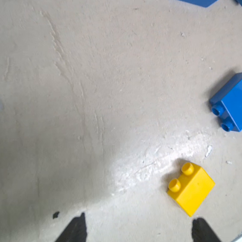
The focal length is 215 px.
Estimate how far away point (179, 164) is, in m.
0.177
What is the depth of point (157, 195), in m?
0.171
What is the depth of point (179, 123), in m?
0.177
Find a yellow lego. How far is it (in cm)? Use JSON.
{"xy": [191, 188], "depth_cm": 16.3}
